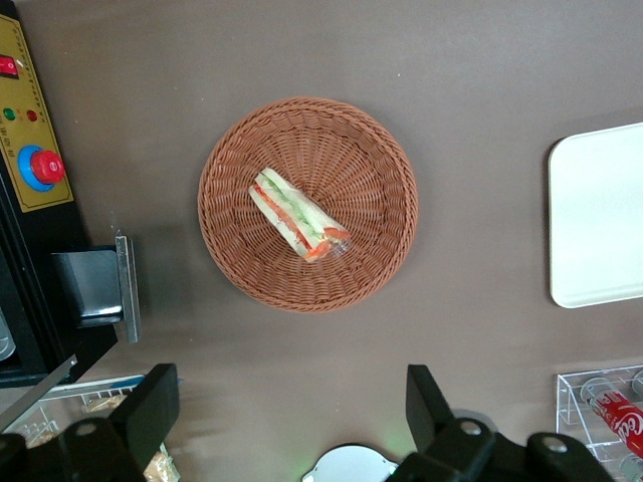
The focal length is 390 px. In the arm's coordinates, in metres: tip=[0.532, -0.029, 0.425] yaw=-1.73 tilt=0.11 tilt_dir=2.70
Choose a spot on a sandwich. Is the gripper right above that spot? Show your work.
Sandwich: pixel (297, 216)
Spot straight below the gripper: (320, 215)
Gap right in the picture ≈ -0.028 m
Gap up in the picture ≈ 0.000 m
Picture right, in the arm's axes = (cos(yaw), sin(yaw)) = (cos(-1.73), sin(-1.73)) = (-0.159, -0.987)
Picture up, in the arm's axes = (-sin(yaw), cos(yaw)) = (0.987, -0.159)
Move = gap right × picture right + gap up × picture up = -0.028 × (-0.159, -0.987) + 0.000 × (0.987, -0.159) = (0.004, 0.028) m
Goal = tip + move = (0.532, -0.029) + (0.004, 0.028) = (0.536, -0.001) m
Distance to move = √(0.004² + 0.028²) = 0.028 m
Lined up (within 0.02 m)? 0.028 ≥ 0.02, so no
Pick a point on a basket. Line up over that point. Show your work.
Basket: pixel (372, 171)
Spot straight below the gripper: (320, 215)
Gap right in the picture ≈ 0.069 m
Gap up in the picture ≈ 0.047 m
Picture right, in the arm's axes = (cos(yaw), sin(yaw)) = (cos(-1.73), sin(-1.73)) = (-0.159, -0.987)
Picture up, in the arm's axes = (-sin(yaw), cos(yaw)) = (0.987, -0.159)
Move = gap right × picture right + gap up × picture up = 0.069 × (-0.159, -0.987) + 0.047 × (0.987, -0.159) = (0.035, -0.076) m
Goal = tip + move = (0.532, -0.029) + (0.035, -0.076) = (0.567, -0.105) m
Distance to move = √(0.035² + (-0.076)²) = 0.084 m
Lined up before the move (within 0.02 m)? 0.084 ≥ 0.02, so no
